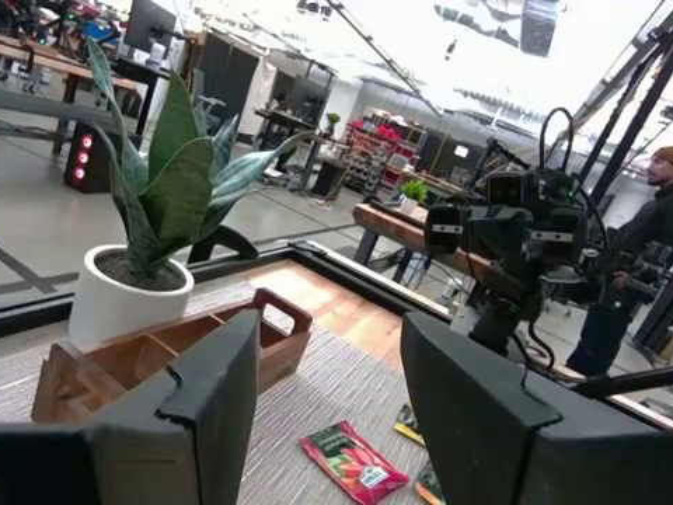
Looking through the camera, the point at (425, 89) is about 4.47 m away.
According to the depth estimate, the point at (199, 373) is 0.07 m from the camera.
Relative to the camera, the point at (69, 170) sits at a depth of 2.92 m.
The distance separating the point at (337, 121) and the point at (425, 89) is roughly 0.90 m.
